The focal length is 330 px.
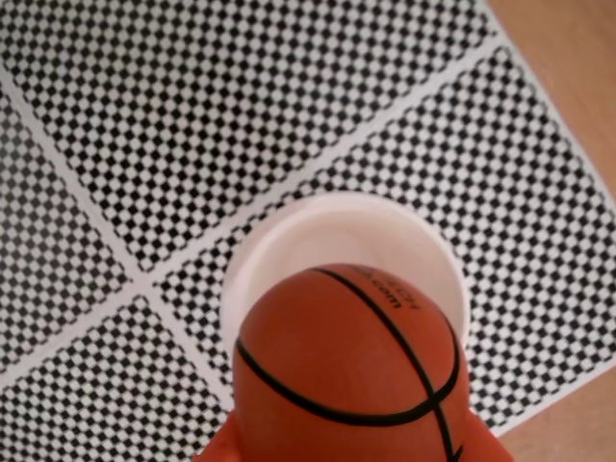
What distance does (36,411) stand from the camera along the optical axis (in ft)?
0.76

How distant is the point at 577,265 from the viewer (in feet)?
0.70

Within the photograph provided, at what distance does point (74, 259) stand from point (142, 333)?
0.07m

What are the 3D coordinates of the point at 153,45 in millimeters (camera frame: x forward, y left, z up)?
(203, 92, 115)

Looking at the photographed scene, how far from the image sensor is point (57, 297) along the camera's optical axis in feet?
0.73

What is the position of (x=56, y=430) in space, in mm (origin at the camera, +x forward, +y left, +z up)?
(232, 176, -138)

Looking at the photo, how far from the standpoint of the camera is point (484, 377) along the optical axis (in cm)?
22.2

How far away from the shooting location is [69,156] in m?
0.21

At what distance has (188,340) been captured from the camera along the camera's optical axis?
0.734 feet

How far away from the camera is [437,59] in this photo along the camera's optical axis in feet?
0.66

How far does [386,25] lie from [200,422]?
28.1 centimetres

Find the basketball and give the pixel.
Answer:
(346, 376)

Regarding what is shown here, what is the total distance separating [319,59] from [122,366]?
0.24 metres

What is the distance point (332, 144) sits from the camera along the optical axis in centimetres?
20.9

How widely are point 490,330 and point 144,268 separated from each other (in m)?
0.23
